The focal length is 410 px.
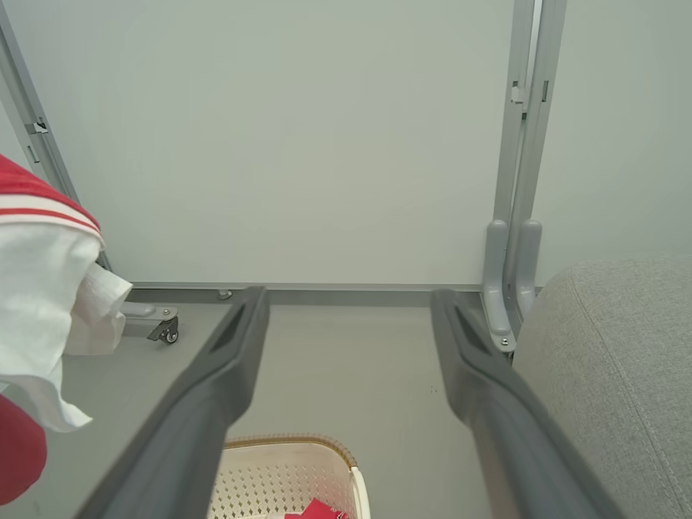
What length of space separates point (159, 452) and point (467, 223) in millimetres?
850

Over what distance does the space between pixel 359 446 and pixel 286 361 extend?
0.260 meters

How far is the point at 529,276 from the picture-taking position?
0.867m

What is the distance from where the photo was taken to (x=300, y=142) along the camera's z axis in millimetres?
820

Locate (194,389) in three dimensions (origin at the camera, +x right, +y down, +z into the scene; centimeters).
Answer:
(-3.0, 2.5, 7.8)

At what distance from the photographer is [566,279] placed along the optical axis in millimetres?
498

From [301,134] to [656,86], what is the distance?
0.623 meters

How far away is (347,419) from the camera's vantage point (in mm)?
727

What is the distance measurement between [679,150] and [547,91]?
25.8 centimetres

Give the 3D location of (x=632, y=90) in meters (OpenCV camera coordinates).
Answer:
(0.485, -0.287, 0.694)

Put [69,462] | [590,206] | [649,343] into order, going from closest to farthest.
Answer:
[649,343]
[69,462]
[590,206]

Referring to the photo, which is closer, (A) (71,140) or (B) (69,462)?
(B) (69,462)

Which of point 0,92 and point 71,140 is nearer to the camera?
point 0,92

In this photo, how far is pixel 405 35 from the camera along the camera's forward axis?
0.706m

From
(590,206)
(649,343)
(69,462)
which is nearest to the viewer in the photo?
(649,343)

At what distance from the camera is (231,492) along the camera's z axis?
0.547 m

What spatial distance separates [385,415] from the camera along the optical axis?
0.726m

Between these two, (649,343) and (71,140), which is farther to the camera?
(71,140)

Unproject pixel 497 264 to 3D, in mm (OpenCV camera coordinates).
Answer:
(321, 10, 874)

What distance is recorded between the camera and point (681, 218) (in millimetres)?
782

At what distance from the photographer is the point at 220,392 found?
0.271 feet

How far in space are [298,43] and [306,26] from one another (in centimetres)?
3.2

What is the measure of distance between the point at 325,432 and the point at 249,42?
715mm
